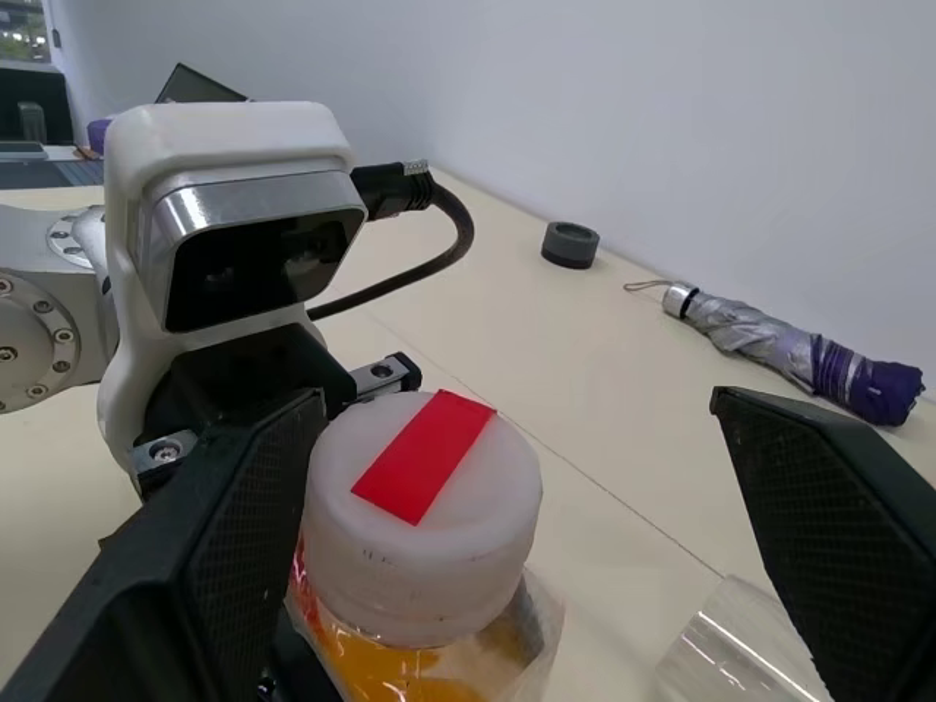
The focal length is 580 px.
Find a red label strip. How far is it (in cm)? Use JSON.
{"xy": [404, 481], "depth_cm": 9.8}
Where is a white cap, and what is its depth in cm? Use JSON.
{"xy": [420, 585], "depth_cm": 9.0}
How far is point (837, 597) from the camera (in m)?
0.069
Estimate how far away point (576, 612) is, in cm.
27.9
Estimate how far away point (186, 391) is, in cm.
14.0
